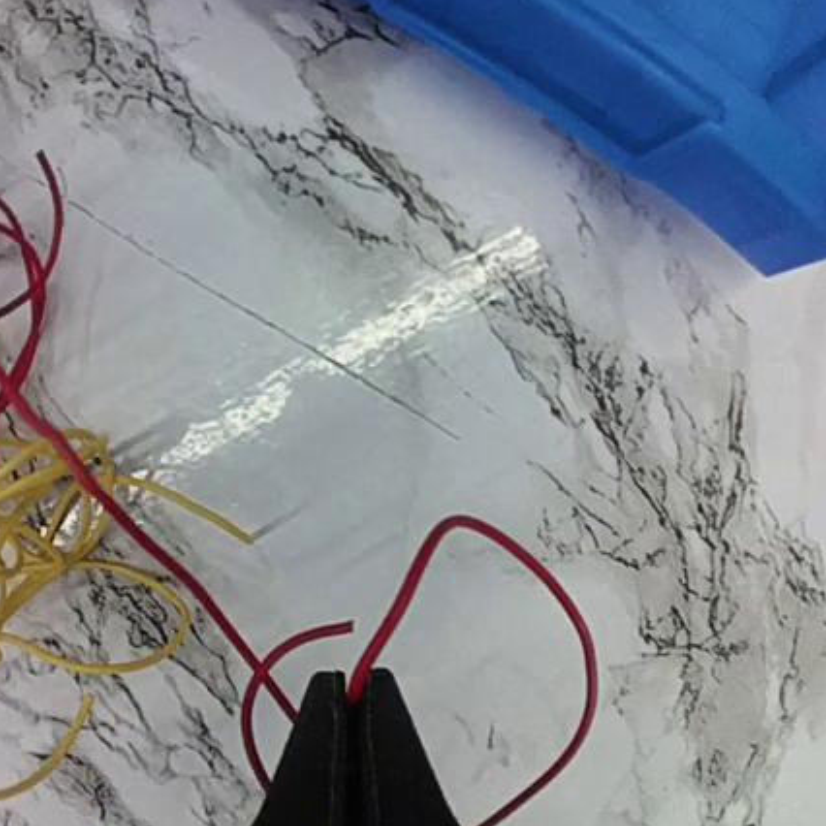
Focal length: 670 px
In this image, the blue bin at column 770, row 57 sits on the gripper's right.
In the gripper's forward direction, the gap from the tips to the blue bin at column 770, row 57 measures 12.3 centimeters.
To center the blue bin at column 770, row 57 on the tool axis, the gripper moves 12.9 centimeters right and 10.0 centimeters up.
